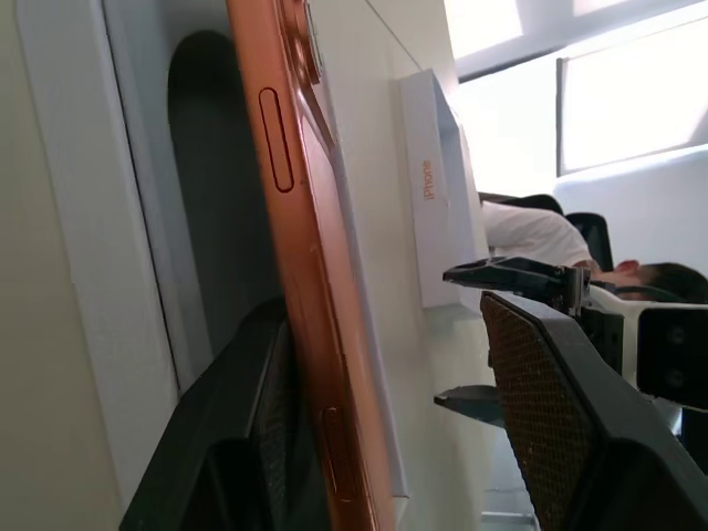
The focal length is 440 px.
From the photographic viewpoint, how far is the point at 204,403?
0.217 ft

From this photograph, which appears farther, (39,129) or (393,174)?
(393,174)

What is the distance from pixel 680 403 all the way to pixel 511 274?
0.093m

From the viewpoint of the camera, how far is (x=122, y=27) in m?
0.094

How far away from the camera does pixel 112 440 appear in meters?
0.086

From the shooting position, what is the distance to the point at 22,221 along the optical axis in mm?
79

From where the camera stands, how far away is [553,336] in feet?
0.232

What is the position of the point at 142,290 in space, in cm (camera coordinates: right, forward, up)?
(-4.4, 9.0, -0.5)

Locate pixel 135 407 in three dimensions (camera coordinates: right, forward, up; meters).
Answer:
(-0.045, 0.088, -0.029)

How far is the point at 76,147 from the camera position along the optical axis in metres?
0.087

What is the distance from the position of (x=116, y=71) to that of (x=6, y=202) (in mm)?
36

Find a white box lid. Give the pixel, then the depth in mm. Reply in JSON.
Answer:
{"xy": [437, 188], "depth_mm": 341}

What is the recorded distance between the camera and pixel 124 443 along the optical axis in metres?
0.087

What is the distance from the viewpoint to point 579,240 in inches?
40.98

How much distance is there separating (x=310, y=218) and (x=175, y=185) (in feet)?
0.139

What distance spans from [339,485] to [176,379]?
41mm

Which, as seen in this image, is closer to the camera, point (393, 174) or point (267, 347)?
point (267, 347)

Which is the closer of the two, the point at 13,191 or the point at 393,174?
the point at 13,191
